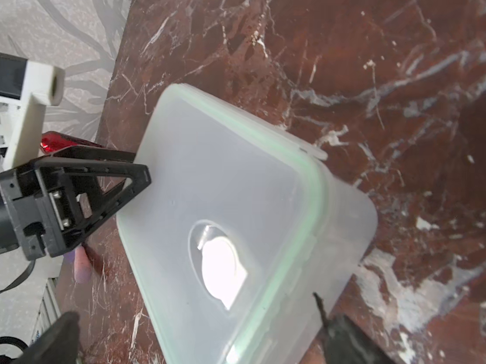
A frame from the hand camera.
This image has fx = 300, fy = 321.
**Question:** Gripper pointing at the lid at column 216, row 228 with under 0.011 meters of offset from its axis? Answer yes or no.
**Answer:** no

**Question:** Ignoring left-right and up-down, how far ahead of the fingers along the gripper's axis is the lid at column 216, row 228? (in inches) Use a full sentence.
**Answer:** Measured along the approach axis, the fingertips are short of the lid at column 216, row 228 by 2.8 inches.

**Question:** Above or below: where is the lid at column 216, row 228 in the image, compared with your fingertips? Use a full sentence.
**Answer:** In the image, the lid at column 216, row 228 is above the fingertips.

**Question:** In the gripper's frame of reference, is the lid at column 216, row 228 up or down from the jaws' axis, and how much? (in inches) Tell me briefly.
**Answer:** Go 0.8 inches down.

